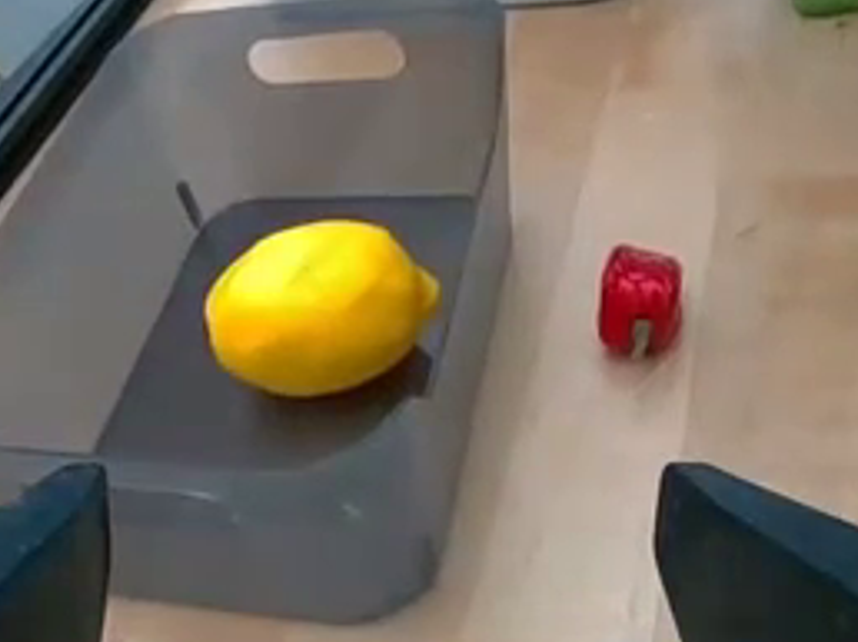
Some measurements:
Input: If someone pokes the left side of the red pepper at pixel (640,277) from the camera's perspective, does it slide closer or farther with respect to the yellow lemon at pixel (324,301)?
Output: Farther.
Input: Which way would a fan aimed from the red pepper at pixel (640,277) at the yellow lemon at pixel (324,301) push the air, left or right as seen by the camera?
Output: Left.
